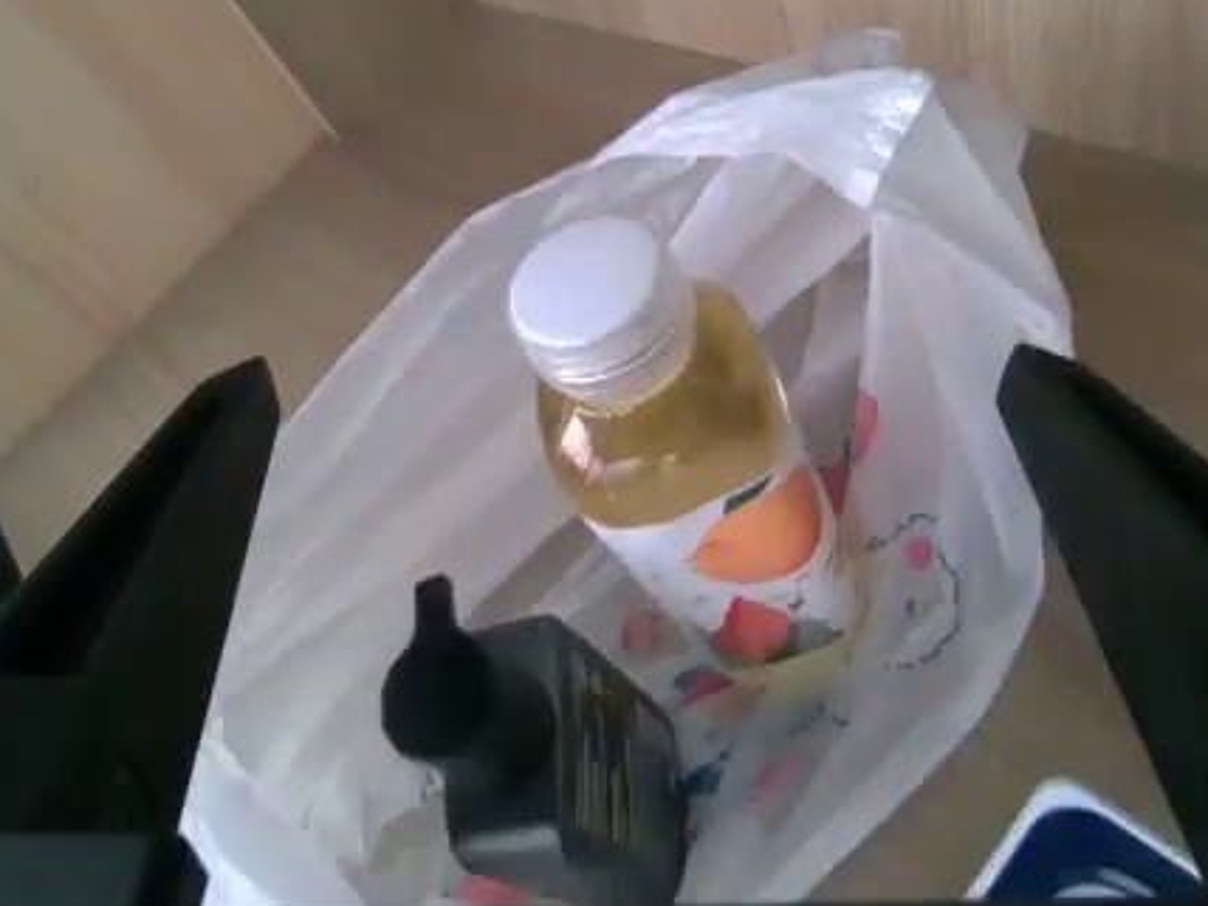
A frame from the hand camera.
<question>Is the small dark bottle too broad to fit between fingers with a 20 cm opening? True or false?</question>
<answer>False</answer>
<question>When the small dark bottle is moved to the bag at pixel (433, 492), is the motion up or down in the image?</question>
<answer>up</answer>
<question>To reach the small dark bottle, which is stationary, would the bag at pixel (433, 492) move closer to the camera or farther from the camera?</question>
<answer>closer</answer>
